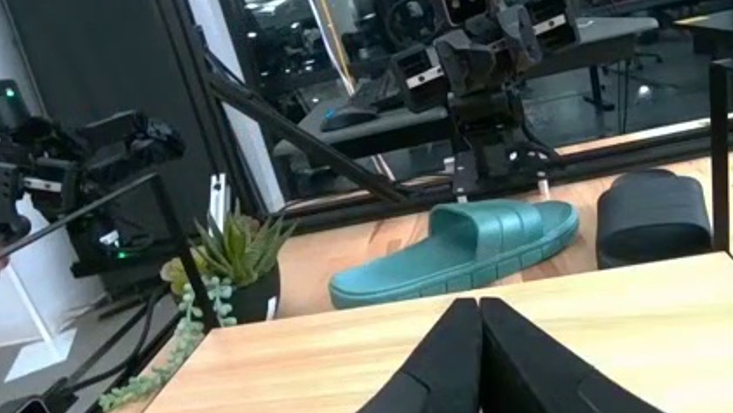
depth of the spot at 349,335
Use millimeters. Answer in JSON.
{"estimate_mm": 408}
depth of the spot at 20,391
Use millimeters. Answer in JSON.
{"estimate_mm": 2704}
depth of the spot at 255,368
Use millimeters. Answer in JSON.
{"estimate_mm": 401}
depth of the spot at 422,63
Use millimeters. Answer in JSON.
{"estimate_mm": 573}
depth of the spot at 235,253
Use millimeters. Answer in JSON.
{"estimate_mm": 524}
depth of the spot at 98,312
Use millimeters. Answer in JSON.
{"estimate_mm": 3405}
